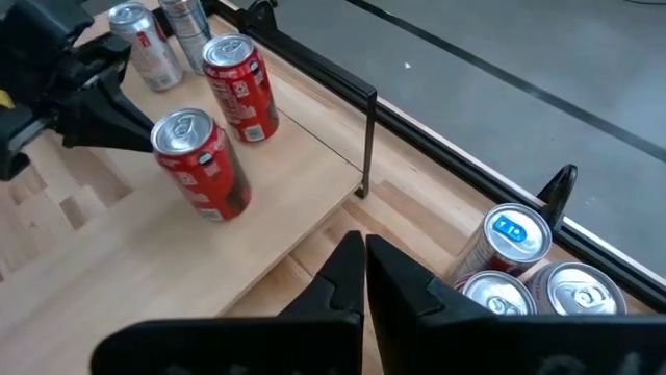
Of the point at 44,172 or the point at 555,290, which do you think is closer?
the point at 555,290

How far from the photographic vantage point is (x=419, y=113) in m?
1.698

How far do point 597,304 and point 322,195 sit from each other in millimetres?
271

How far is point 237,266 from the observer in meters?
0.357

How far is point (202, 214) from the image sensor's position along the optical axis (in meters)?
0.360

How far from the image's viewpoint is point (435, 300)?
2.51 inches

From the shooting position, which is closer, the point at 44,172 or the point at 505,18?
the point at 44,172

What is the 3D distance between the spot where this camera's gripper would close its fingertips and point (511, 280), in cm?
20.1

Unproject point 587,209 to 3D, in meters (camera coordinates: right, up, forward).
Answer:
(1.026, -0.093, 1.380)

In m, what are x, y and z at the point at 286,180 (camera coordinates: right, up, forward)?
(-0.064, 0.008, 0.411)

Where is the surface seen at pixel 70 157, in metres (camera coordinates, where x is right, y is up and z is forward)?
(-0.405, 0.044, 0.500)

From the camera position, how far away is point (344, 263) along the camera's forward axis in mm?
80

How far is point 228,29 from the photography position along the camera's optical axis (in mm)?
662

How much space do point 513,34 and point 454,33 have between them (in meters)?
0.351

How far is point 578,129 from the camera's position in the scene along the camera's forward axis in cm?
160.5

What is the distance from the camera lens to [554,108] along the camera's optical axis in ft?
5.518

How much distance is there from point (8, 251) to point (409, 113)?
155.4 cm

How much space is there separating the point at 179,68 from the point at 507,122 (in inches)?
60.55

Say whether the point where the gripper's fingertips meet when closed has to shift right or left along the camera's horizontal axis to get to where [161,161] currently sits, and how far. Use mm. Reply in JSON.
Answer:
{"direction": "left", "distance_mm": 159}

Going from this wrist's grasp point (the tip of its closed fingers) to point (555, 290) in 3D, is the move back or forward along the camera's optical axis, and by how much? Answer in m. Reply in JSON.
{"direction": "forward", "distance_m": 0.141}

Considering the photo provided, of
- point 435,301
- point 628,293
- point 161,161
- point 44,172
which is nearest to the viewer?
point 435,301

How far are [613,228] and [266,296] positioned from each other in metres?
1.518

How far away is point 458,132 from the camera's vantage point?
1.620m

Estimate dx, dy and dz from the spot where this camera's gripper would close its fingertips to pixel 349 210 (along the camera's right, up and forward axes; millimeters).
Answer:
(2, -12, 328)

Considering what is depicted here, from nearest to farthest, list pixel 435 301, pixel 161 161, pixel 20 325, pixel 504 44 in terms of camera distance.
pixel 435 301, pixel 161 161, pixel 20 325, pixel 504 44

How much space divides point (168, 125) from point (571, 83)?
2.085 metres
